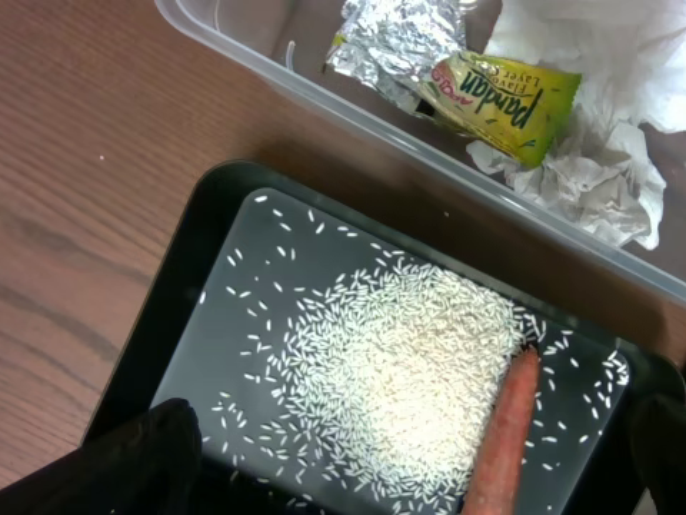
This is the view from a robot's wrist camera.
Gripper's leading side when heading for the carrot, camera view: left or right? right
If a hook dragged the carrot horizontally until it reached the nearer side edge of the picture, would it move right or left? right
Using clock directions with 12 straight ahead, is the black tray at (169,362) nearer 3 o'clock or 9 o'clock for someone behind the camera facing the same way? 9 o'clock
